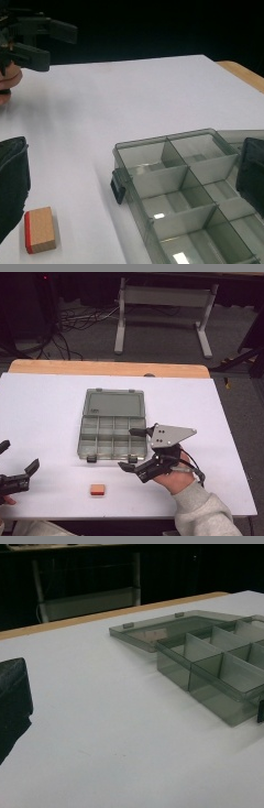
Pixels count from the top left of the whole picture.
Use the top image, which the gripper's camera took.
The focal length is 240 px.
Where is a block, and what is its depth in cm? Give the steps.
Position in the image: (40, 230)
Opposite edges: (24, 233), (54, 227)
Apparent size = √((54 − 24)² + (233 − 227)²) = 31 px
Actual size ≈ 2.6 cm
Depth = focal length × actual size / apparent size = 240 × 2.6 / 31 = 20.1 cm
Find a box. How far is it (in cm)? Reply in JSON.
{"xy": [187, 187], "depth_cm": 25.0}
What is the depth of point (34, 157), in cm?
30.2
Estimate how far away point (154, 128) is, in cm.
36.0
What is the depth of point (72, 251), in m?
0.212
